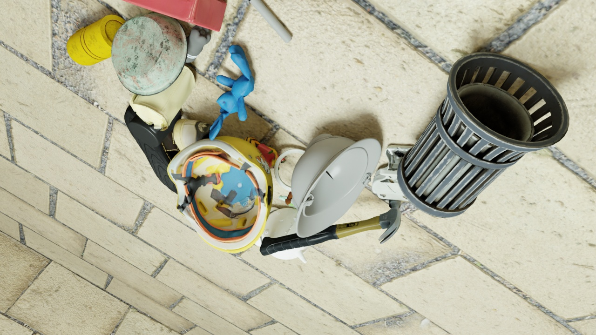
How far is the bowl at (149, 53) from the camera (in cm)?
76.5
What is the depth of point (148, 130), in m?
0.901
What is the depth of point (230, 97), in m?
0.778
